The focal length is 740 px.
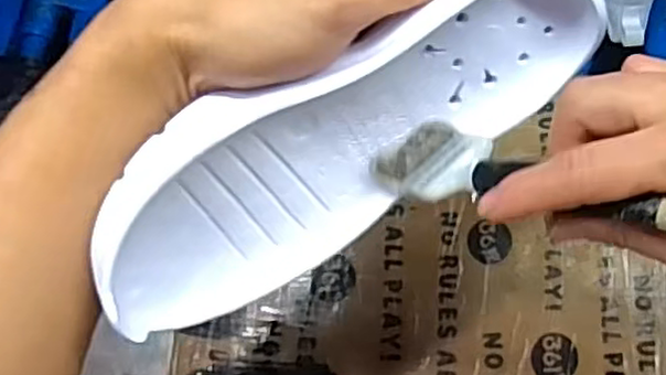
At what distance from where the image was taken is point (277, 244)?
34.7 cm

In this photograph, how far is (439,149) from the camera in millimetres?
329

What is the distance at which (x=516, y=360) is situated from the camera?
507mm

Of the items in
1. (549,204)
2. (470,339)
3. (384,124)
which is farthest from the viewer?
(470,339)

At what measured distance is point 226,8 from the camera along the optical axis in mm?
283

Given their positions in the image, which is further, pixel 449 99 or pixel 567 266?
pixel 567 266

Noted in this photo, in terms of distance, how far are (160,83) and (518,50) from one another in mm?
152

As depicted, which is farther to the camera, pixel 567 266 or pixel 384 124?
pixel 567 266

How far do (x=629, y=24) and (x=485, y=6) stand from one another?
0.297m

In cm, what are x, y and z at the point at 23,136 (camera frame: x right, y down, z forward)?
(-10.7, -1.9, 29.8)

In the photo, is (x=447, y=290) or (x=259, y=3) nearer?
(x=259, y=3)

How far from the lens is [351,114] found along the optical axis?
326mm

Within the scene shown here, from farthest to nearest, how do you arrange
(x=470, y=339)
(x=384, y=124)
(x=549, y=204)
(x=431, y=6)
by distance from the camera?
(x=470, y=339)
(x=384, y=124)
(x=431, y=6)
(x=549, y=204)

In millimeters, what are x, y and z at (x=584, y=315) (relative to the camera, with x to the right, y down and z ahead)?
(178, 92, 505)

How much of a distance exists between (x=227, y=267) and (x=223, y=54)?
0.318 feet

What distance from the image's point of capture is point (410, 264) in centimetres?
53.7

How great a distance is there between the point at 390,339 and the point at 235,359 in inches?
4.15

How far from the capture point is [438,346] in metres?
0.519

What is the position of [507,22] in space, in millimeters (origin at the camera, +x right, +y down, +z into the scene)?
(78, -74, 322)

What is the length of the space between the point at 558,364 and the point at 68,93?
357 mm

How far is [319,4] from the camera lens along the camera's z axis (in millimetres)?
281

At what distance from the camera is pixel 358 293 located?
1.765ft

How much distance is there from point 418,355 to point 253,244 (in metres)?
0.221
